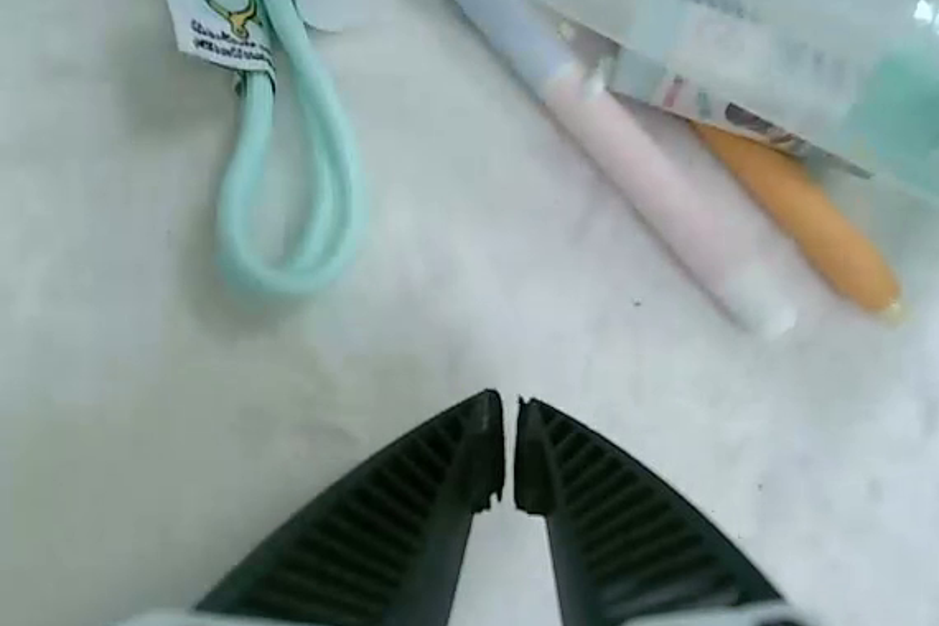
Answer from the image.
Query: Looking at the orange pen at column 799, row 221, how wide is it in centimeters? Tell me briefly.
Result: Maybe 1.2 centimeters.
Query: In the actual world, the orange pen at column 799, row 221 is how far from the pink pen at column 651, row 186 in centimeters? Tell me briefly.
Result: About 3.3 centimeters, straight-line.
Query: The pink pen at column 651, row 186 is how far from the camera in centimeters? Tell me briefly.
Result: 15.5 centimeters from the camera.
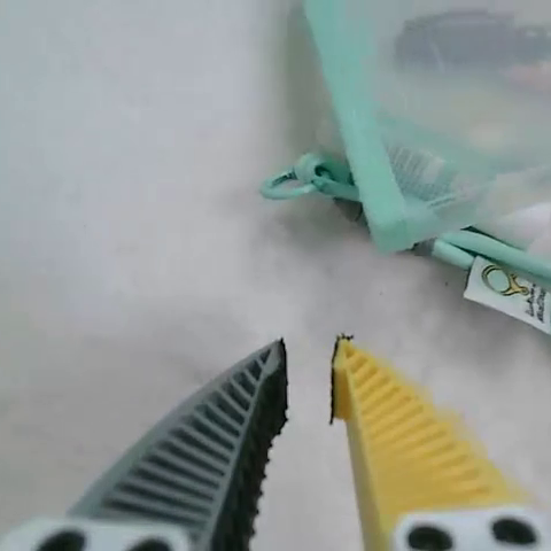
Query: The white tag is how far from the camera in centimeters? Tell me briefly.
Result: 17.3 centimeters from the camera.
